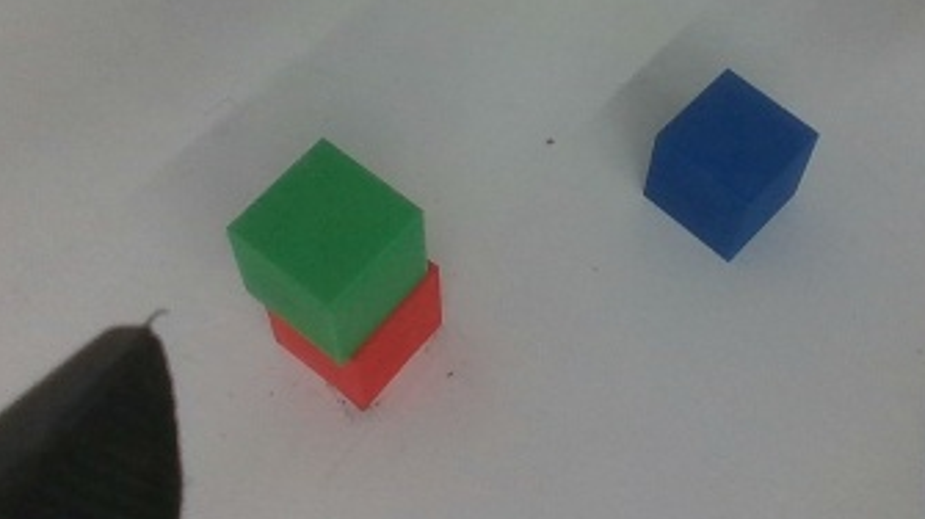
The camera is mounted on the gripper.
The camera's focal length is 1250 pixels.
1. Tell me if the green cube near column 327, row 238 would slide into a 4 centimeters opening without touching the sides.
No.
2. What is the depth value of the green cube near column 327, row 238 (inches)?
From the viewpoint of this photo, the green cube near column 327, row 238 is 17.3 inches away.
